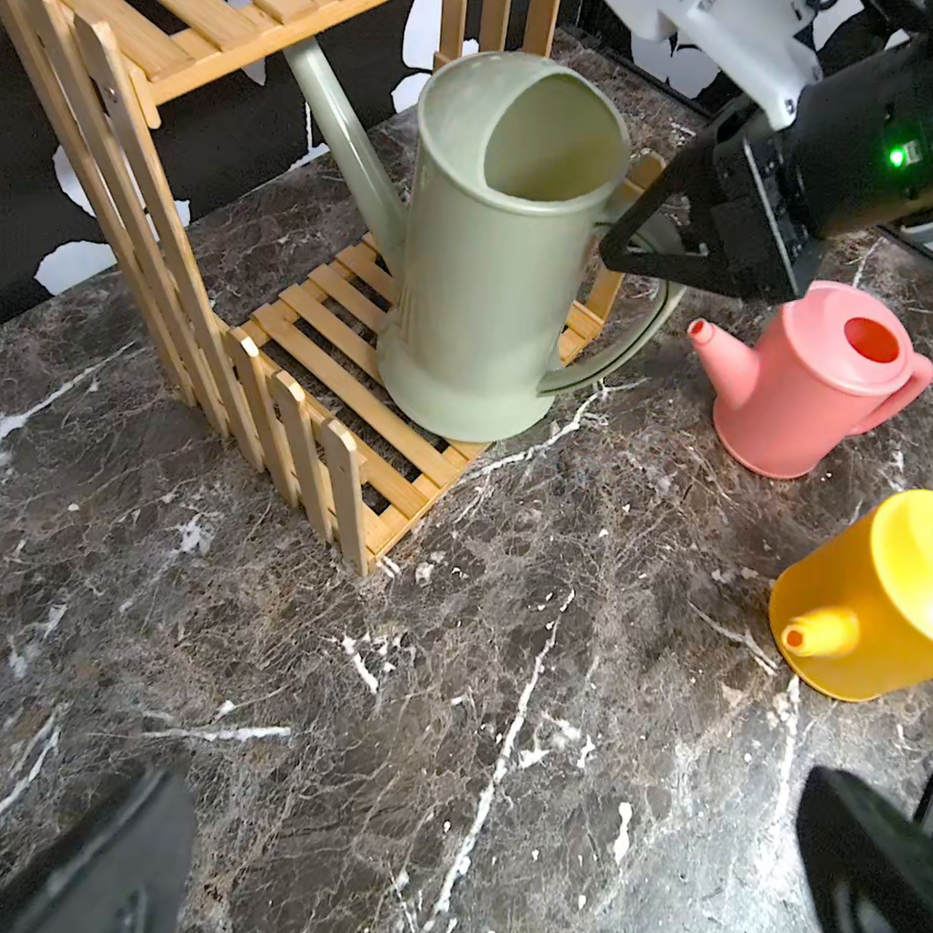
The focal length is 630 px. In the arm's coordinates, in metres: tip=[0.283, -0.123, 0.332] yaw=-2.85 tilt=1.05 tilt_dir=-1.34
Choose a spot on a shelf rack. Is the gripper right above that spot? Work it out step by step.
Shelf rack: pixel (153, 216)
Spot straight below the gripper: (438, 858)
Gap right in the image ≈ -0.144 m
Gap up in the image ≈ 0.225 m
Image right, in the arm's axes = (cos(yaw), sin(yaw)) = (cos(-2.85), sin(-2.85)) = (-0.958, -0.287)
Image up, in the arm's axes = (-sin(yaw), cos(yaw)) = (0.287, -0.958)
Move = gap right · image right + gap up · image up = -0.144 · (-0.958, -0.287) + 0.225 · (0.287, -0.958) = (0.203, -0.174) m
Goal = tip + move = (0.283, -0.123) + (0.203, -0.174) = (0.486, -0.297) m
Length of the move = √(0.203² + (-0.174)²) = 0.267 m
Lined up (within 0.02 m)? 0.267 ≥ 0.02, so no
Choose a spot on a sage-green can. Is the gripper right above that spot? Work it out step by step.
Sage-green can: pixel (484, 286)
Spot straight below the gripper: (438, 858)
Gap right in the image ≈ 0.010 m
Gap up in the image ≈ 0.249 m
Image right, in the arm's axes = (cos(yaw), sin(yaw)) = (cos(-2.85), sin(-2.85)) = (-0.958, -0.287)
Image up, in the arm's axes = (-sin(yaw), cos(yaw)) = (0.287, -0.958)
Move = gap right · image right + gap up · image up = 0.010 · (-0.958, -0.287) + 0.249 · (0.287, -0.958) = (0.062, -0.241) m
Goal = tip + move = (0.283, -0.123) + (0.062, -0.241) = (0.345, -0.364) m
Length of the move = √(0.062² + (-0.241)²) = 0.249 m
Lined up (within 0.02 m)? 0.249 ≥ 0.02, so no
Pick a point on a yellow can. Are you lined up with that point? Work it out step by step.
Yellow can: pixel (894, 606)
Spot straight below the gripper: (438, 858)
Gap right in the image ≈ 0.243 m
Gap up in the image ≈ 0.108 m
Image right, in the arm's axes = (cos(yaw), sin(yaw)) = (cos(-2.85), sin(-2.85)) = (-0.958, -0.287)
Image up, in the arm's axes = (-sin(yaw), cos(yaw)) = (0.287, -0.958)
Move = gap right · image right + gap up · image up = 0.243 · (-0.958, -0.287) + 0.108 · (0.287, -0.958) = (-0.202, -0.173) m
Goal = tip + move = (0.283, -0.123) + (-0.202, -0.173) = (0.081, -0.296) m
Length of the move = √((-0.202)² + (-0.173)²) = 0.266 m
Lined up (within 0.02 m)? 0.266 ≥ 0.02, so no
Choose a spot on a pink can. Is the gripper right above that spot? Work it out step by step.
Pink can: pixel (806, 393)
Spot straight below the gripper: (438, 858)
Gap right in the image ≈ 0.243 m
Gap up in the image ≈ 0.256 m
Image right, in the arm's axes = (cos(yaw), sin(yaw)) = (cos(-2.85), sin(-2.85)) = (-0.958, -0.287)
Image up, in the arm's axes = (-sin(yaw), cos(yaw)) = (0.287, -0.958)
Move = gap right · image right + gap up · image up = 0.243 · (-0.958, -0.287) + 0.256 · (0.287, -0.958) = (-0.159, -0.315) m
Goal = tip + move = (0.283, -0.123) + (-0.159, -0.315) = (0.124, -0.438) m
Length of the move = √((-0.159)² + (-0.315)²) = 0.353 m
Lined up (within 0.02 m)? 0.353 ≥ 0.02, so no
